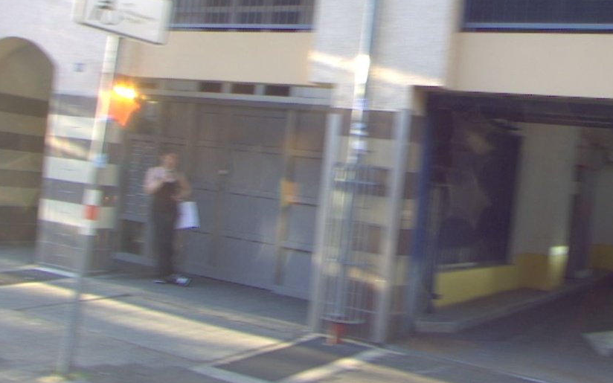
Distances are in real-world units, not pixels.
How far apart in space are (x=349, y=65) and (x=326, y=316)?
88.5 inches

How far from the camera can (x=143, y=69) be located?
344 inches

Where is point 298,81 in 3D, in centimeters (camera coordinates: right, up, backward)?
(-6, 106, -748)

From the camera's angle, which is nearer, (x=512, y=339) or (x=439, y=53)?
(x=439, y=53)

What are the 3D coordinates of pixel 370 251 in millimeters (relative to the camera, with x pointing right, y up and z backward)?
(595, -529, -6657)

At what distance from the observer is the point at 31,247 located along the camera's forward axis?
11.2 metres

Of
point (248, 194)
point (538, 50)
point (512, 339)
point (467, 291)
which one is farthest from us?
point (248, 194)

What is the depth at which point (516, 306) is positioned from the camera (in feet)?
29.0

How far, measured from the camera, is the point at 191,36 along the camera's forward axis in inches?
328

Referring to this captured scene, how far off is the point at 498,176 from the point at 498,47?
12.0 feet

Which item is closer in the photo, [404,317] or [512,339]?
[404,317]

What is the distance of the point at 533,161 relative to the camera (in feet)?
34.2

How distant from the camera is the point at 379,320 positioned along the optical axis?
6.54 m

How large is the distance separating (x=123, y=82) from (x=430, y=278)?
426 cm

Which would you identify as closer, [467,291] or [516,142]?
[467,291]

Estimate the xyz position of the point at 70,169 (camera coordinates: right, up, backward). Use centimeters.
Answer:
(-271, 25, -910)

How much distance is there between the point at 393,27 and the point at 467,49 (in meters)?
0.72

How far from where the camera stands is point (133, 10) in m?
4.99

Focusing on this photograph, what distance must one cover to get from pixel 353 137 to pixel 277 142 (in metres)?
2.47

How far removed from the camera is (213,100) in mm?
9786

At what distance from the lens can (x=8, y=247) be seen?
36.1ft

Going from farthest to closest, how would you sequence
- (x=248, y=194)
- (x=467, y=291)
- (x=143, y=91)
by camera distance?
1. (x=143, y=91)
2. (x=248, y=194)
3. (x=467, y=291)

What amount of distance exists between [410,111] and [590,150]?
7791 millimetres
